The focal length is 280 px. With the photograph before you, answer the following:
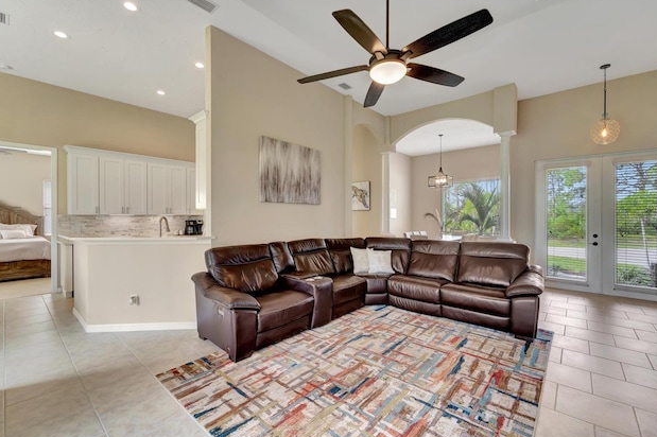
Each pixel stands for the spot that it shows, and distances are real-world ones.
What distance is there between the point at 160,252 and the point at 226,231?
0.77m

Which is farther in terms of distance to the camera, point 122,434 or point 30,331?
point 30,331

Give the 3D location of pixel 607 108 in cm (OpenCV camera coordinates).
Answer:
(467, -184, 470)

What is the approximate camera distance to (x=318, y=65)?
14.4 feet

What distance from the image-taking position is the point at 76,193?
4.84 metres

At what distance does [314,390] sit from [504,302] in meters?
2.36

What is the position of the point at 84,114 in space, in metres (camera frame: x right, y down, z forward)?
(-4.34, -1.86, 5.08)

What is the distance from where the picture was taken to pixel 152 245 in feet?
11.0

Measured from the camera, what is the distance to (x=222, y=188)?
3571 millimetres

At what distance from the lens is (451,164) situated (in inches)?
354

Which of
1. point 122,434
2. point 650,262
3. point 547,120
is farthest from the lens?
point 547,120

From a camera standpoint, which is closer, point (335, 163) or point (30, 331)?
point (30, 331)

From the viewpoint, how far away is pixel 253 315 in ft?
8.83

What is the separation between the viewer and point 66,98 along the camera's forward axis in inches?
193

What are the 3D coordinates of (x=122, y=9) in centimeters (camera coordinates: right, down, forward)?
(-225, -229, 311)

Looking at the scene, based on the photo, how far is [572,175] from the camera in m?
5.07

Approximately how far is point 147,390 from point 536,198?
647cm

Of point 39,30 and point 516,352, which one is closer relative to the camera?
point 516,352

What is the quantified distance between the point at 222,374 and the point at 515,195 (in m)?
5.91

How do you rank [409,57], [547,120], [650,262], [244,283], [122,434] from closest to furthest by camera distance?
[122,434] → [409,57] → [244,283] → [650,262] → [547,120]

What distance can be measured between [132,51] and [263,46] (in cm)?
180

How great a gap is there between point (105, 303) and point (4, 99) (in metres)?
3.87

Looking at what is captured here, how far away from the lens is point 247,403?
2033 mm
